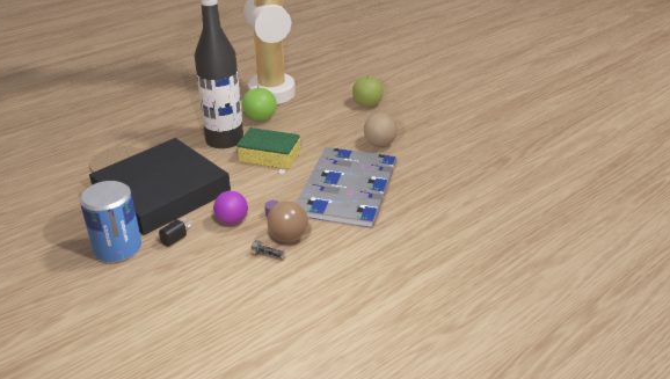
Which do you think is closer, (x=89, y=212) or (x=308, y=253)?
(x=89, y=212)

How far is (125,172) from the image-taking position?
4.060ft

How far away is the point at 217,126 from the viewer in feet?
4.42

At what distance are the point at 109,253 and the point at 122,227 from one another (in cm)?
4.9

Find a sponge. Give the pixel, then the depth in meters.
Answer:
(269, 147), 1.303 meters

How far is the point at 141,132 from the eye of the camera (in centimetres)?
142.7

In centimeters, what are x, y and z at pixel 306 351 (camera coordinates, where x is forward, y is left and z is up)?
(95.4, 3.8, -22.0)

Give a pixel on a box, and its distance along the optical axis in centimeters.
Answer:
(166,182), 121.0 centimeters

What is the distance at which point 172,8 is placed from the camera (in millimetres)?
1984

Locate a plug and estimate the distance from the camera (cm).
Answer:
[174,232], 112.5 cm

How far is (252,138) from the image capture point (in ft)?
4.37

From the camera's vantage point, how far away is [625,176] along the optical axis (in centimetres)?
128.2

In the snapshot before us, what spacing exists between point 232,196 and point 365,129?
0.33 meters

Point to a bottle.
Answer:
(217, 79)

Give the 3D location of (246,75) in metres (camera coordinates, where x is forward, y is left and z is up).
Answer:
(1.634, 0.208, 0.267)

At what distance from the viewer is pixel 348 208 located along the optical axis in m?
1.19

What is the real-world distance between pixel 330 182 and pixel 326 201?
0.184 ft

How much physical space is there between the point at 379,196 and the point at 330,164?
0.14m

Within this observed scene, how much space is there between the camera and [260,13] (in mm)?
1392
